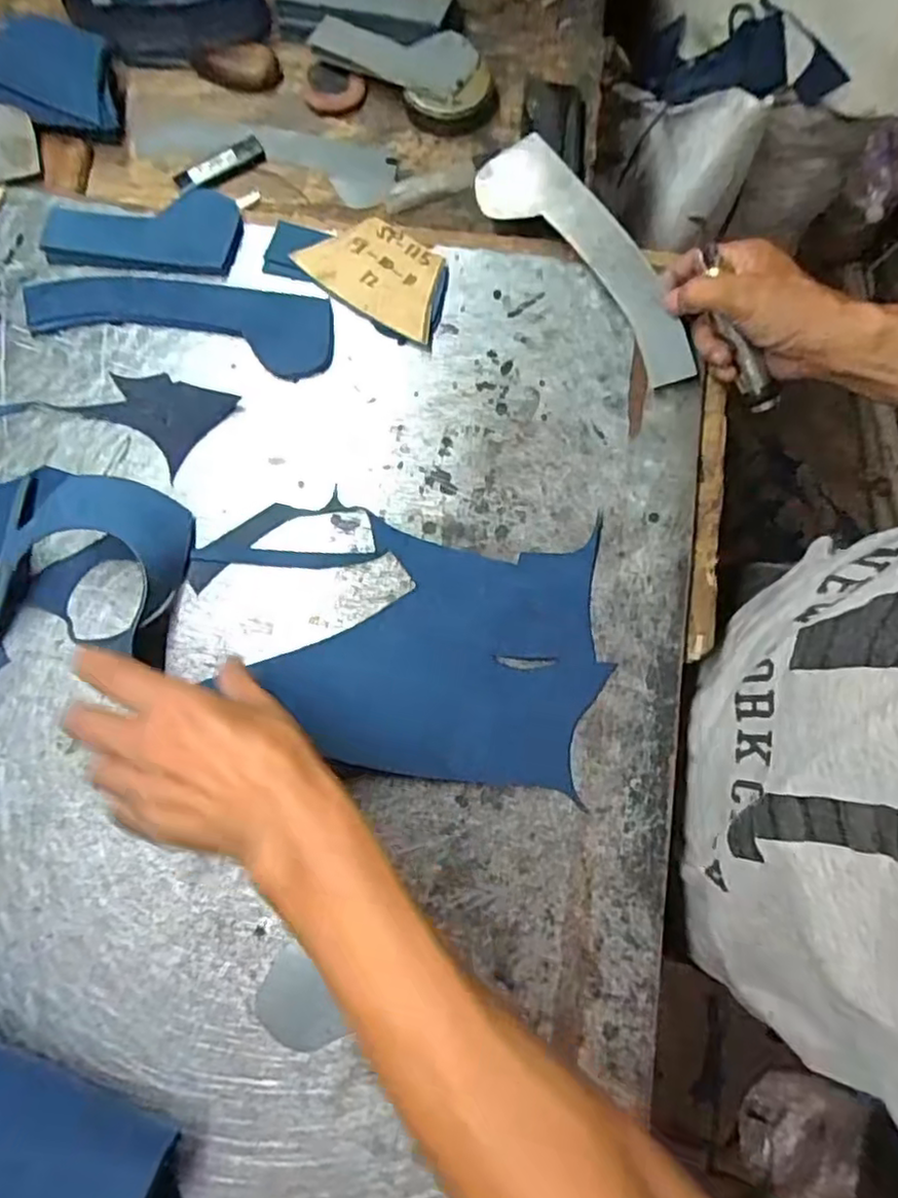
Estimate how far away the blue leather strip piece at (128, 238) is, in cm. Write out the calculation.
Edges: (45, 221), (242, 234)
True span ~ 15.4 cm
Apparent span = sqrt((242 - 45)**2 + (234 - 221)**2) = 197 px
Focal length ~ 680 px
Distance = focal length * true span / apparent span = 680 * 15.4 / 197 = 53.2 cm
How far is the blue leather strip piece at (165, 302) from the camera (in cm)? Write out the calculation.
Edges: (23, 300), (334, 343)
True span ~ 23.9 cm
Apparent span = sqrt((334 - 23)**2 + (343 - 300)**2) = 314 px
Distance = focal length * true span / apparent span = 680 * 23.9 / 314 = 51.8 cm
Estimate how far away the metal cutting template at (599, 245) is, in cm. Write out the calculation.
Edges: (490, 158), (697, 373)
True span ~ 22.4 cm
Apparent span = sqrt((697 - 490)**2 + (373 - 158)**2) = 298 px
Distance = focal length * true span / apparent span = 680 * 22.4 / 298 = 51.1 cm
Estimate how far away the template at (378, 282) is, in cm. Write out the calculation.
Edges: (290, 255), (429, 345)
True span ~ 12.8 cm
Apparent span = sqrt((429 - 290)**2 + (345 - 255)**2) = 166 px
Distance = focal length * true span / apparent span = 680 * 12.8 / 166 = 52.4 cm
